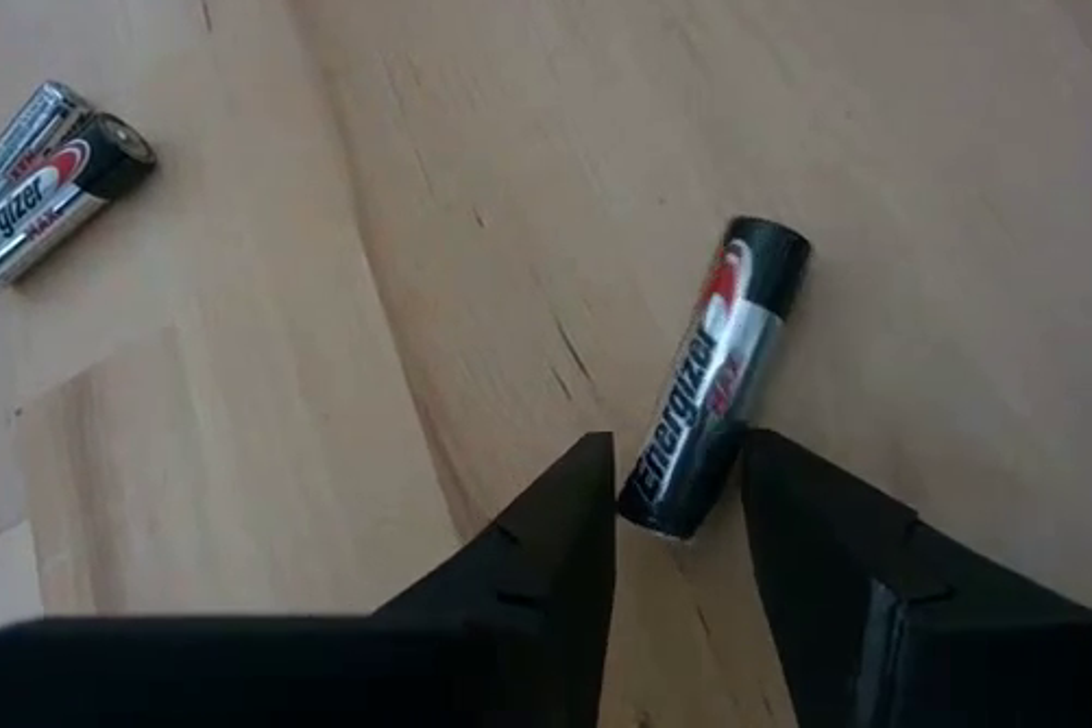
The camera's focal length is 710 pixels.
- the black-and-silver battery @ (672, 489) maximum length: 5 centimeters
